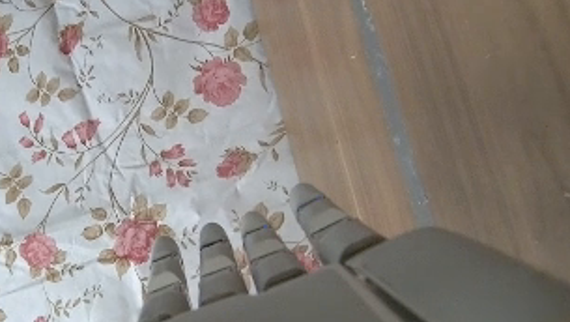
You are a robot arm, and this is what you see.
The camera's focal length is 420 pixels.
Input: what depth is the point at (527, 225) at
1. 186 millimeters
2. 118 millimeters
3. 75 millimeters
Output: 1
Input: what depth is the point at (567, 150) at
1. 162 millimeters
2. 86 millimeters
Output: 1
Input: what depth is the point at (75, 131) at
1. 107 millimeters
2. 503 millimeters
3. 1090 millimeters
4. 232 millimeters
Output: 2
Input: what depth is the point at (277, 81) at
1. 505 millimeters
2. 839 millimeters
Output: 1
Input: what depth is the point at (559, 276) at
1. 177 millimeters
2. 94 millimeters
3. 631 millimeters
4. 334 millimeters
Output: 1
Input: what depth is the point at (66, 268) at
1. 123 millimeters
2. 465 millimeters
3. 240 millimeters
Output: 2
